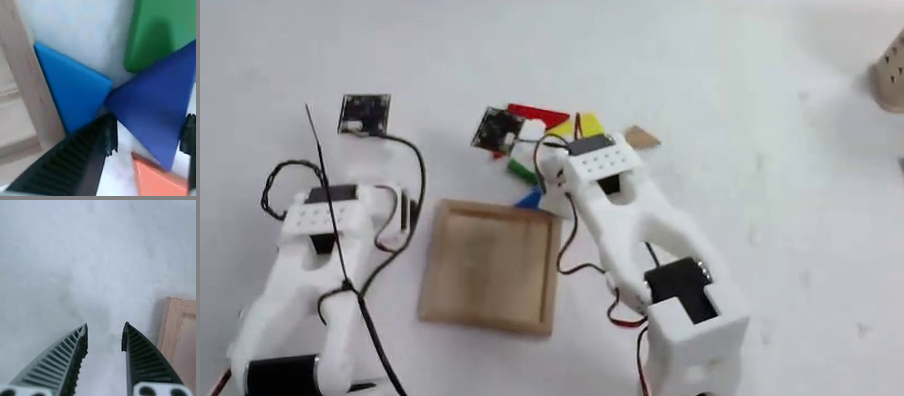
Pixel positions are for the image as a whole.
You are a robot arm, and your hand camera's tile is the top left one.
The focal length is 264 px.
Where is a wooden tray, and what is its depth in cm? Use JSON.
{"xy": [11, 56], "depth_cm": 10.1}
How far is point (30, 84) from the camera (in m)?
0.103
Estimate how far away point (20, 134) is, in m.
0.111
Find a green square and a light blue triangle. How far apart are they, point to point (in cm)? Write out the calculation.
Green square: at (169, 21), depth ~ 10.7 cm
Light blue triangle: at (73, 86), depth ~ 10.8 cm
Gap across the image ~ 4.7 cm
Depth gap = 10.8 - 10.7 = 0.1 cm
Straight-line distance = sqrt(gap across the image**2 + depth gap**2) = sqrt(4.7**2 + 0.1**2) = 4.7 cm
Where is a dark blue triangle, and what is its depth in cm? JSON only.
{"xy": [158, 98], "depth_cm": 10.3}
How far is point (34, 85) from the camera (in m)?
0.104
